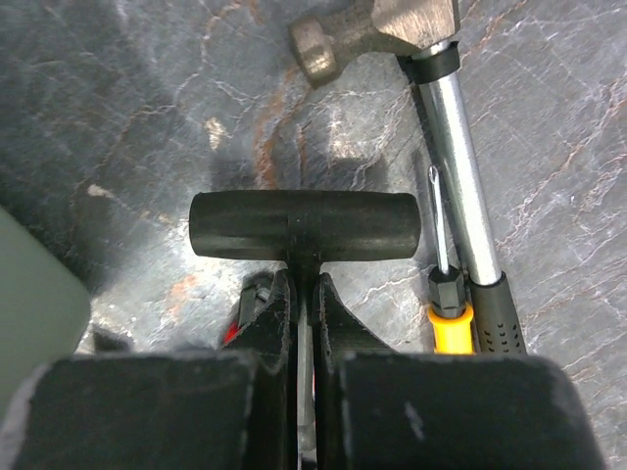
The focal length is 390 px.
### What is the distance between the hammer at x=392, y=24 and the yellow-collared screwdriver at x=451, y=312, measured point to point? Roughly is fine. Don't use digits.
one hundred ten millimetres

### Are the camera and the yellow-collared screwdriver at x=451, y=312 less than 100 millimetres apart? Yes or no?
no

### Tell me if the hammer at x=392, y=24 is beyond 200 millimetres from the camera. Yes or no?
no

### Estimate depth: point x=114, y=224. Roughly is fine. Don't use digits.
one hundred forty-three millimetres

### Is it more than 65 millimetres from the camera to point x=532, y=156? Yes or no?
yes

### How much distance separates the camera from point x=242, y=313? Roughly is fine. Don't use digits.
one hundred fifty-seven millimetres

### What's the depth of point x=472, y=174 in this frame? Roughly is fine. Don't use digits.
one hundred thirty-three millimetres

